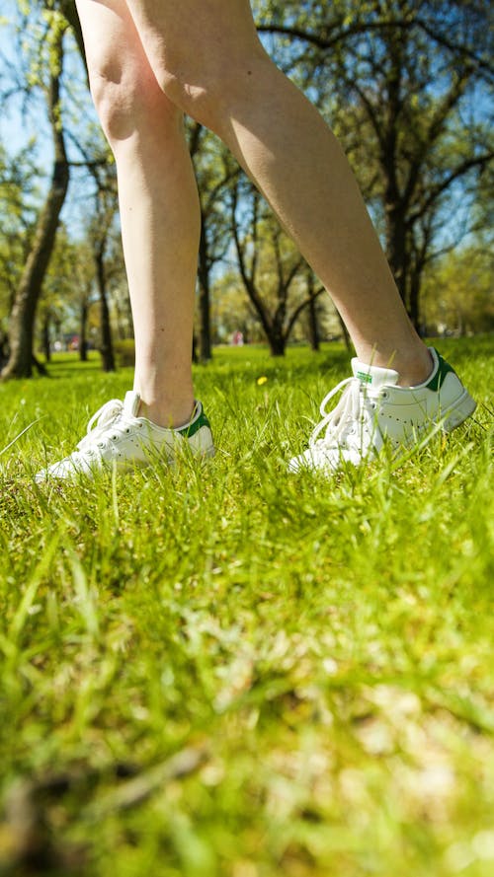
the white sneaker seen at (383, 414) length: 25.5 centimetres
